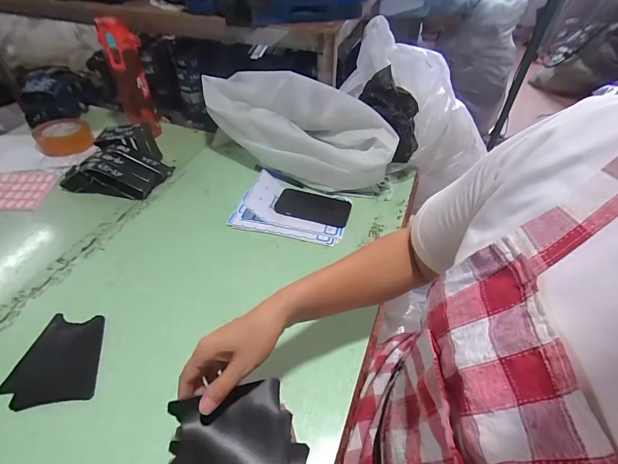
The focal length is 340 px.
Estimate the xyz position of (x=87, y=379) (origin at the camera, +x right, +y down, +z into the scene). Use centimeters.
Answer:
(-29.4, 19.6, 44.7)

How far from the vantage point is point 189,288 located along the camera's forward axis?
55.0 cm

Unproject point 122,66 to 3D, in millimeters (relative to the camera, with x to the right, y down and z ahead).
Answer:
(-393, -348, 716)

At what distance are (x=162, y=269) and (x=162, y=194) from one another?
0.711ft

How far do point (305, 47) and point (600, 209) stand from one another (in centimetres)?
63.9

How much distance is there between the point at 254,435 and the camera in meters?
0.349

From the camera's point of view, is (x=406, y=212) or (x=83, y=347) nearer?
(x=83, y=347)

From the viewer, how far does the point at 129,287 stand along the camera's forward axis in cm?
55.0

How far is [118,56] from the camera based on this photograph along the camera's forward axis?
0.706 metres

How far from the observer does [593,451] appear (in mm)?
157

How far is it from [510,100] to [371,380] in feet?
5.518

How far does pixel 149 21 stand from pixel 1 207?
0.516 meters

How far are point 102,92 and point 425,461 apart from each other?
1341 mm

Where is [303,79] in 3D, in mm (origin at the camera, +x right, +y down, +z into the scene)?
(-11, -313, 701)

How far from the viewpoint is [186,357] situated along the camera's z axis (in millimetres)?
479

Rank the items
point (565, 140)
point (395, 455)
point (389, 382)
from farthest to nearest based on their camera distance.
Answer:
point (389, 382), point (395, 455), point (565, 140)

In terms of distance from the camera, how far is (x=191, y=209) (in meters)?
0.685

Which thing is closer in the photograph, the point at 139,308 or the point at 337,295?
the point at 337,295

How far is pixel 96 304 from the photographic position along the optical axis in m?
0.527

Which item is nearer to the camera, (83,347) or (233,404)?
(233,404)

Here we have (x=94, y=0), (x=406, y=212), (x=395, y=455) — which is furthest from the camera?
(x=94, y=0)

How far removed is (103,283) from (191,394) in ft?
0.992

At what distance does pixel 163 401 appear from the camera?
17.07 inches
